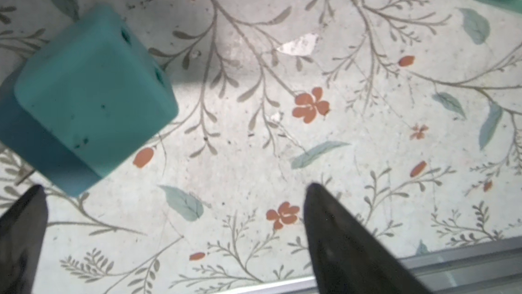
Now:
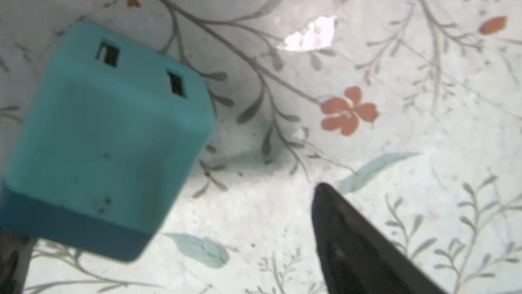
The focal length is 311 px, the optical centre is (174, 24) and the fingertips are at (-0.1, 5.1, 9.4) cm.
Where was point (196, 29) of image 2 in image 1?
[228, 25]
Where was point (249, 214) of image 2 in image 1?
[227, 176]
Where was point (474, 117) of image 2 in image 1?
[385, 122]
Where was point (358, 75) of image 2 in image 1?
[322, 80]
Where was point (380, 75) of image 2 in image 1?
[336, 82]
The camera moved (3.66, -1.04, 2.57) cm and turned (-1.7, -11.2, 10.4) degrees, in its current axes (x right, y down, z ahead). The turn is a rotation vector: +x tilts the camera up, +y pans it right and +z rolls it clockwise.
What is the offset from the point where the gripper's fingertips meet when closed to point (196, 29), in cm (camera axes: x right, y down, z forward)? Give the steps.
In image 1: (228, 25)
Lens distortion: small
With the camera's turn undone = (228, 25) rotated by (1.7, 11.2, -10.4) degrees = (292, 0)
Disparity in x = 292 - 196 = 96 px
Pixels from centre = 292 - 174 = 118 px
Depth = (focal length × move right - pixels from centre × move ahead) / disparity = (311 × 3.66 - 118 × 2.57) / 96 = (1138.26 - 303.26) / 96 = 835 / 96 = 8.7 cm
Right of the camera = (x - centre x) × depth / focal length = (196 - 174) × 8.7 / 311 = 0.6 cm
Down from the camera = (y - centre y) × depth / focal length = (29 - 24) × 8.7 / 311 = 0.1 cm
Offset = (right, down, depth) - fingertips = (0.6, 0.1, 8.7) - (-0.1, 5.1, 9.4) = (0.7, -5.0, -0.7) cm
Between the fingers? no
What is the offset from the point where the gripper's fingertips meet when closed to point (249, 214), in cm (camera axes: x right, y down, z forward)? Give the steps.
In image 1: (227, 176)
Lens distortion: small
With the camera's turn undone = (227, 176) rotated by (1.7, 11.2, -10.4) degrees = (319, 156)
Disparity in x = 319 - 249 = 70 px
Pixels from centre = 319 - 174 = 145 px
Depth = (focal length × move right - pixels from centre × move ahead) / disparity = (311 × 3.66 - 145 × 2.57) / 70 = (1138.26 - 372.65) / 70 = 765.61 / 70 = 10.9 cm
Right of the camera ≈ 2.7 cm
Down from the camera ≈ 6.2 cm
Offset = (right, down, depth) - fingertips = (2.7, 6.2, 10.9) - (-0.1, 5.1, 9.4) = (2.8, 1.1, 1.5) cm
Between the fingers? maybe
